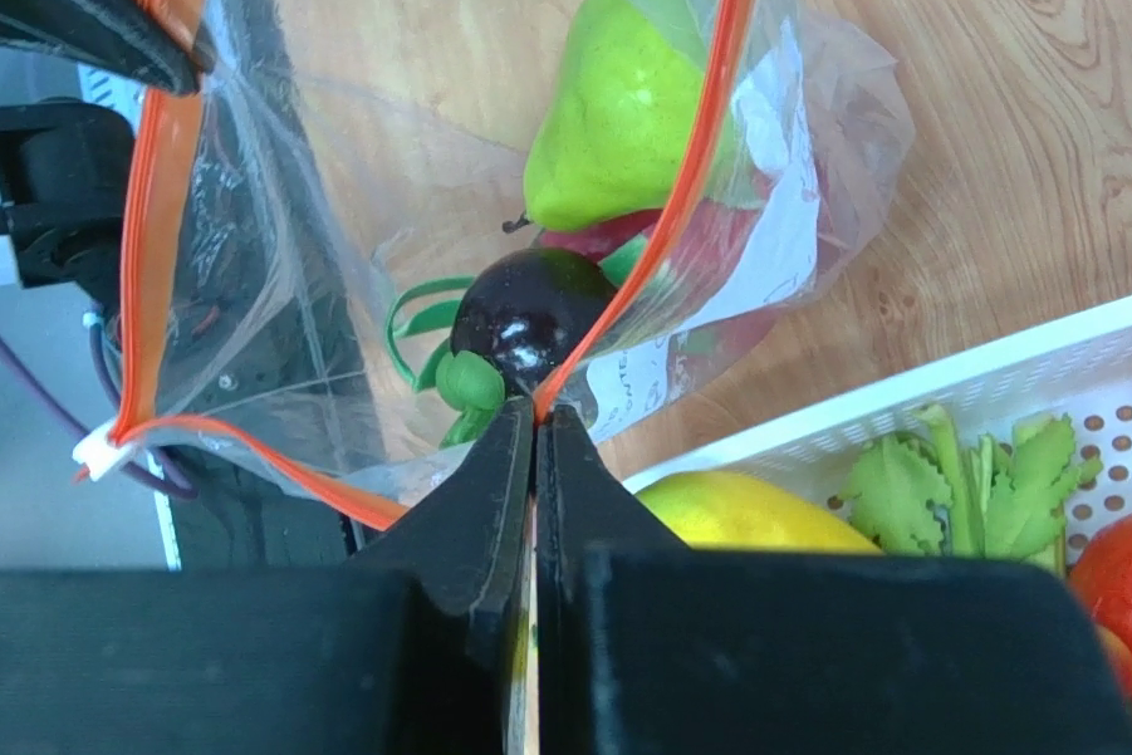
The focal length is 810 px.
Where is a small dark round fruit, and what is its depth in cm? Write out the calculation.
Location: (534, 303)
Endpoints: (489, 360), (572, 252)
Size in the image = √((572 - 489)² + (360 - 252)²) = 136 px
True size ≈ 5.2 cm
Distance from the camera = focal length · true size / size in the image = 810 · 5.2 / 136 = 31.0 cm
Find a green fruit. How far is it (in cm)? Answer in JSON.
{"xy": [618, 121], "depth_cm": 26.3}
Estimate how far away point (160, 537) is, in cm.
50.5
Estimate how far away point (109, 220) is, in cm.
38.2
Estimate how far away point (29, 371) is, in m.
0.567
